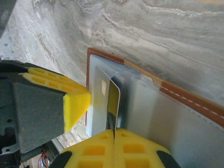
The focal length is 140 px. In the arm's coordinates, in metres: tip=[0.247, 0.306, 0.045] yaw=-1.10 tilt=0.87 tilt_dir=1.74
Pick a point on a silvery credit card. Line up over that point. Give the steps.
Silvery credit card: pixel (105, 101)
Going straight down, the gripper lands at: (130, 127)
Offset right in the image: about -0.026 m
Offset up in the image: about 0.014 m
Image right, in the arm's axes = (cos(yaw), sin(yaw)) = (cos(-1.10), sin(-1.10)) = (0.454, -0.891)
Image up, in the arm's axes = (-sin(yaw), cos(yaw)) = (0.891, 0.454)
Move = offset right * image right + offset up * image up = -0.026 * (0.454, -0.891) + 0.014 * (0.891, 0.454) = (0.001, 0.030) m
New position = tip + move = (0.247, 0.306) + (0.001, 0.030) = (0.248, 0.336) m
Distance to move = sqrt(0.001^2 + 0.030^2) = 0.030 m
Lined up to begin with (within 0.02 m)? 0.030 >= 0.02, so no
